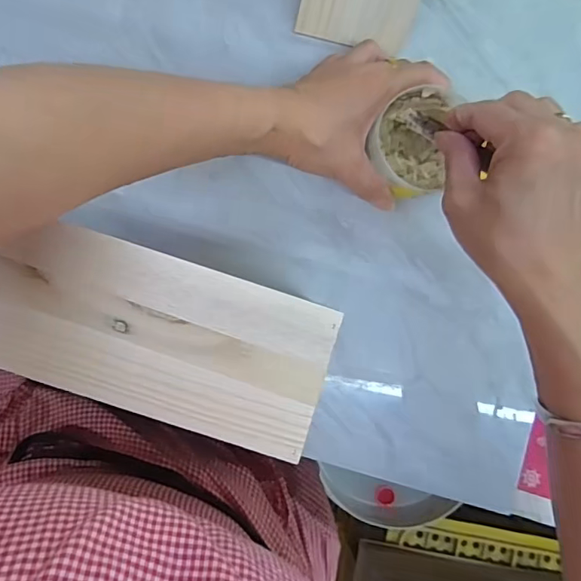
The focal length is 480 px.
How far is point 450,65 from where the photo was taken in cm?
40.3

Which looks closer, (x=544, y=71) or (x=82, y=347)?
(x=82, y=347)

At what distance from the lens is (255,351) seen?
272mm

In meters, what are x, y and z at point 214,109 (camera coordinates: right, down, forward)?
(-0.043, -0.101, 0.256)

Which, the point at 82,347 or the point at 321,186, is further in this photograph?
the point at 321,186

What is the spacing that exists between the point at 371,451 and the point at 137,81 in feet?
1.081

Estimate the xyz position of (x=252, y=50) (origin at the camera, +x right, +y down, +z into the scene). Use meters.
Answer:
(-0.031, -0.198, 0.377)

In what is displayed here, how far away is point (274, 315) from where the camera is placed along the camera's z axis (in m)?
0.272

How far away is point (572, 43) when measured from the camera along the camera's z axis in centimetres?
42.0

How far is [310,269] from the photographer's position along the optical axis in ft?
1.293

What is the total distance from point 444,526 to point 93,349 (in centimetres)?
76.5

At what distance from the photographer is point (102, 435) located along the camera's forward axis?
1.256ft

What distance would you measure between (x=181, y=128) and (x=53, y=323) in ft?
0.426

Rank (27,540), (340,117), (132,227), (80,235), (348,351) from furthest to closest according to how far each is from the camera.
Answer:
1. (348,351)
2. (132,227)
3. (340,117)
4. (80,235)
5. (27,540)

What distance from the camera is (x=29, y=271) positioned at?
255 millimetres

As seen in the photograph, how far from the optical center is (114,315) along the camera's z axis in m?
0.261

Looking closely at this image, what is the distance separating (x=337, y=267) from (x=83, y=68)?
253 mm

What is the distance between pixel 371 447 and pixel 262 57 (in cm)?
33.0

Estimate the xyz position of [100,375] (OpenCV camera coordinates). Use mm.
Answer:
(-106, 47, 263)

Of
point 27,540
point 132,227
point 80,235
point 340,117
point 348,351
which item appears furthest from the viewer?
point 348,351

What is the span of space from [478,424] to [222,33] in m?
0.381

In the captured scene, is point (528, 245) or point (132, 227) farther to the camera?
point (132, 227)

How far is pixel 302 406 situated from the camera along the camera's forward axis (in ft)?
0.914
